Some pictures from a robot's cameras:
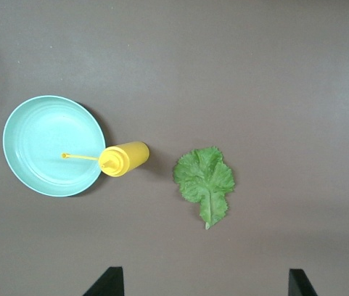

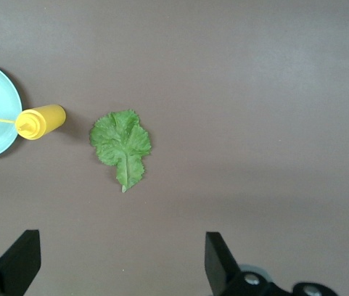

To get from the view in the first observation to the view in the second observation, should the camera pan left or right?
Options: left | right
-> right
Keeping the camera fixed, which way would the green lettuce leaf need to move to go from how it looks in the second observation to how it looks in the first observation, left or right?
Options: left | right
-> right
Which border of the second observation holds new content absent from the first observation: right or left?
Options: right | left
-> right
